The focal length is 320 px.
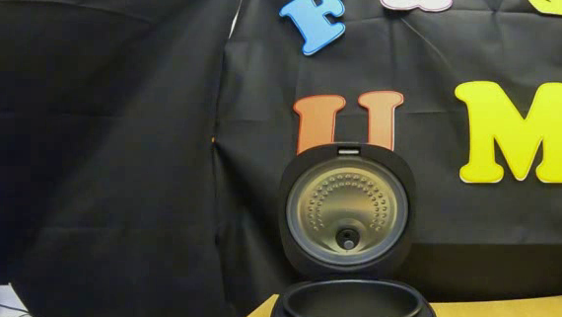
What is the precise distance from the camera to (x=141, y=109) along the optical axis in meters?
0.847

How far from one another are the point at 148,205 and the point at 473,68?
37.48 inches

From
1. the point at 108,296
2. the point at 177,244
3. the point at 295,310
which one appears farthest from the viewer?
the point at 177,244

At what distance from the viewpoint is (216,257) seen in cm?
92.0

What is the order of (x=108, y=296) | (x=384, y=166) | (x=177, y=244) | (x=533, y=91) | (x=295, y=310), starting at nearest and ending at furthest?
(x=295, y=310) < (x=384, y=166) < (x=533, y=91) < (x=108, y=296) < (x=177, y=244)

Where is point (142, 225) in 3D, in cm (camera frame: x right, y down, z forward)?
(-39.5, 19.1, 79.5)

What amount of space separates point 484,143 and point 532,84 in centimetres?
22.4

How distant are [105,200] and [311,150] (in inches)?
23.93

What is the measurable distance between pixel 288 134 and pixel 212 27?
22.53 inches

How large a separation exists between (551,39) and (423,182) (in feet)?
1.900

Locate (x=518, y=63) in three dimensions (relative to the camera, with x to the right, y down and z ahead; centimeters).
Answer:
(55.9, -30.4, 58.0)

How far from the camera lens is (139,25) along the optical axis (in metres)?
0.836

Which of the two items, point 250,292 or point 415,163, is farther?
point 250,292

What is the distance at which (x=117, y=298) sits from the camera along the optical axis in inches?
27.40

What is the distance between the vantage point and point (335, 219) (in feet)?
1.568

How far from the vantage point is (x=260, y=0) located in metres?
1.098

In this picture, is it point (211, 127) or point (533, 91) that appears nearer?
point (533, 91)

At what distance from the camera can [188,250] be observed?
867 millimetres

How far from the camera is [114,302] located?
687 mm

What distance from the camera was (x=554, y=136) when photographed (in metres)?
0.511

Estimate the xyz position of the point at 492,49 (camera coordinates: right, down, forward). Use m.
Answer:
(0.511, -0.348, 0.624)

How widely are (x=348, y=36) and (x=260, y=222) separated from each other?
68.8 cm

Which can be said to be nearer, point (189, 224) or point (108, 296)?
point (108, 296)
